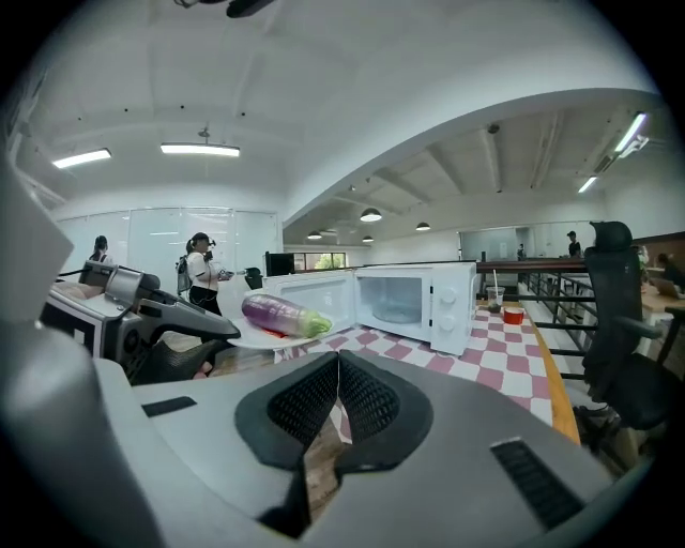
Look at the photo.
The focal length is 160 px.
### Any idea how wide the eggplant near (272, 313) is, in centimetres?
About 4.2 cm.

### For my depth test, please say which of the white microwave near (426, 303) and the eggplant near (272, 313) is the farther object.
The white microwave is the more distant one.

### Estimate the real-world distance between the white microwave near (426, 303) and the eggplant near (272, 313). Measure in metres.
The distance is about 0.440 m.

